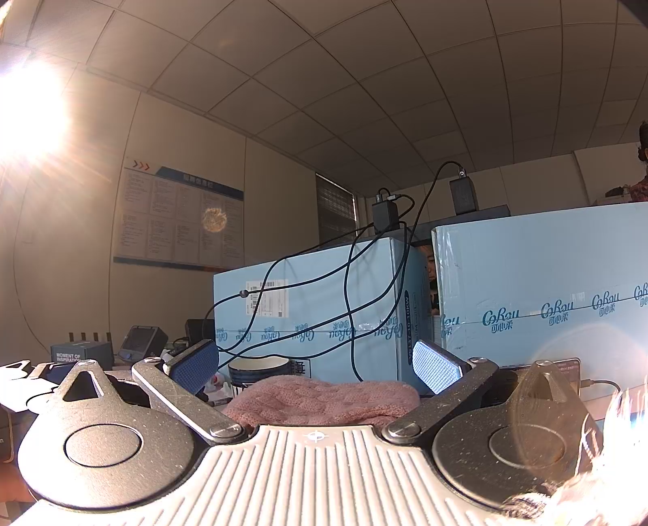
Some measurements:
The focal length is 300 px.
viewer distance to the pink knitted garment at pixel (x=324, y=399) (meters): 0.30
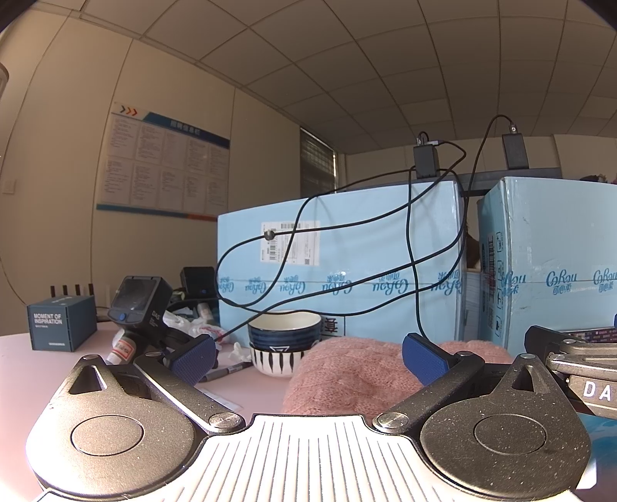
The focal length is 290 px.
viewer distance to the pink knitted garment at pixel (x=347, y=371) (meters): 0.21
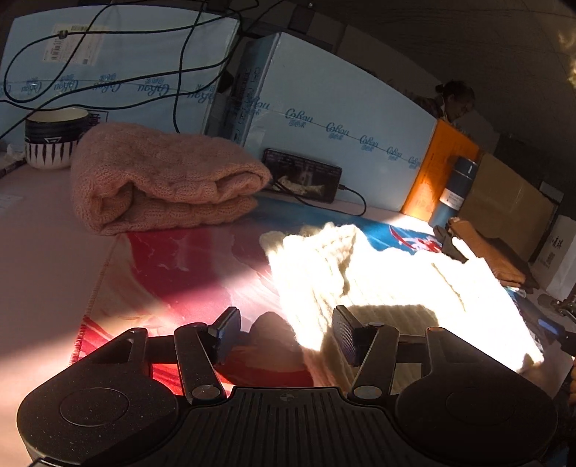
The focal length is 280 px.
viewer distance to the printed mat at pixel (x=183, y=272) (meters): 0.21
